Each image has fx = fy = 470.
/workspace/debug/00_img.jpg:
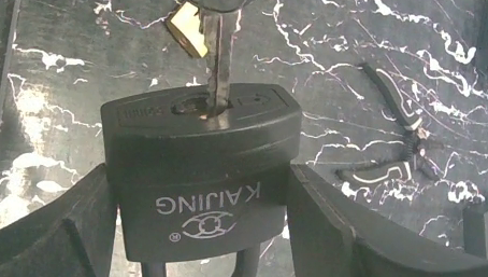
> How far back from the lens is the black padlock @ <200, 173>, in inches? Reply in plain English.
Depth: 5.0 inches.
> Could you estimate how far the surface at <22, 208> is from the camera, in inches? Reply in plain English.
Its depth is about 10.8 inches.
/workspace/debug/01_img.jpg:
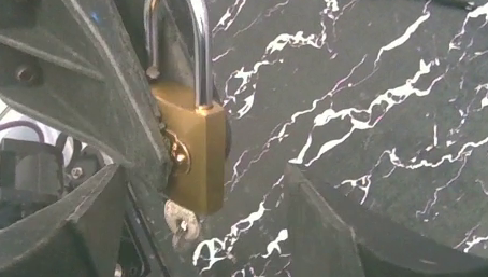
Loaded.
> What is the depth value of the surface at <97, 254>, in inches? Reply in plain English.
It's about 4.3 inches away.
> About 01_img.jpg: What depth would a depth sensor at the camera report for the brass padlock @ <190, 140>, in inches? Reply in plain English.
Depth: 4.9 inches.
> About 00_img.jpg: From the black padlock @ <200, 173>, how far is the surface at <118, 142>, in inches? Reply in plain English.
They're about 0.9 inches apart.
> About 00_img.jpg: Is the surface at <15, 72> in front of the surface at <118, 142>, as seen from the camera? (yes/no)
No.
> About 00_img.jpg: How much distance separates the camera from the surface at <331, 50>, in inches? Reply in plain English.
Close to 17.2 inches.
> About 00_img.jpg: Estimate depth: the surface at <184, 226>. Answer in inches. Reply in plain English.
5.3 inches from the camera.
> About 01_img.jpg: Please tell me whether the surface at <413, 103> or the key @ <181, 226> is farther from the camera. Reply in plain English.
I think the surface at <413, 103>.
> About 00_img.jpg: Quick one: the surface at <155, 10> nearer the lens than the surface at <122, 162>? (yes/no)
No.
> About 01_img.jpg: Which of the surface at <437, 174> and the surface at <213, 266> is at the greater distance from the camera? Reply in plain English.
The surface at <213, 266> sits farther back.
